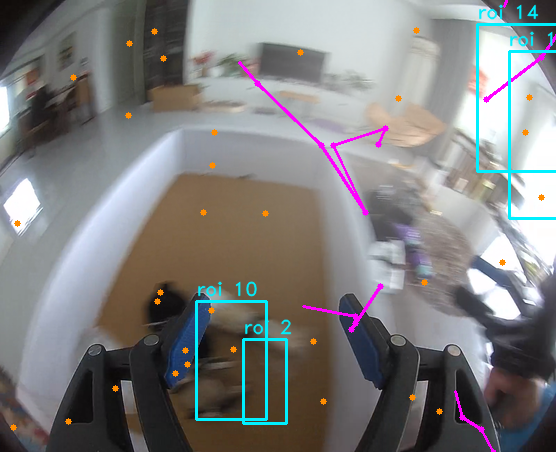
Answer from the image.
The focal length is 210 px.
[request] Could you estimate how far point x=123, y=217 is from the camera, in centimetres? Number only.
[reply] 26.4
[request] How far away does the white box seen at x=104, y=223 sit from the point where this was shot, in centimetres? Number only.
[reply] 22.1
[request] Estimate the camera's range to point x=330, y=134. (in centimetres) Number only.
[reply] 219.2
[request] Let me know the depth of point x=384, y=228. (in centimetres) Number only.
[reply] 35.2
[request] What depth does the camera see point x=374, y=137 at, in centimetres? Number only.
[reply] 231.5
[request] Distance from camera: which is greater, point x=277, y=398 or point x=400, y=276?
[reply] point x=400, y=276
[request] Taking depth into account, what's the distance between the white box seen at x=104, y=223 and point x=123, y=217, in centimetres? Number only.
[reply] 4.5
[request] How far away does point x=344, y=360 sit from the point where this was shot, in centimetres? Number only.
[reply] 19.9
